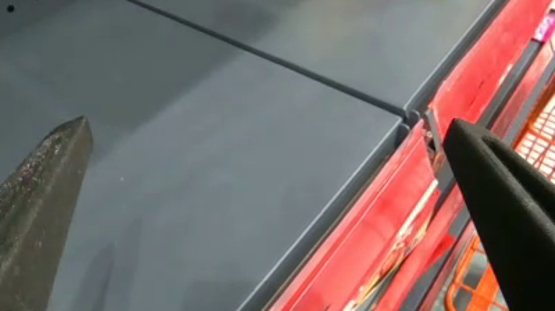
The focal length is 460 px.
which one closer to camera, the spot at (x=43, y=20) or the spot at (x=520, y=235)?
The spot at (x=520, y=235)
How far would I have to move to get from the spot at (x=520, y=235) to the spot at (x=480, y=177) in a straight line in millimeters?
19 mm
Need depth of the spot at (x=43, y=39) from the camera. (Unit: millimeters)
318 mm
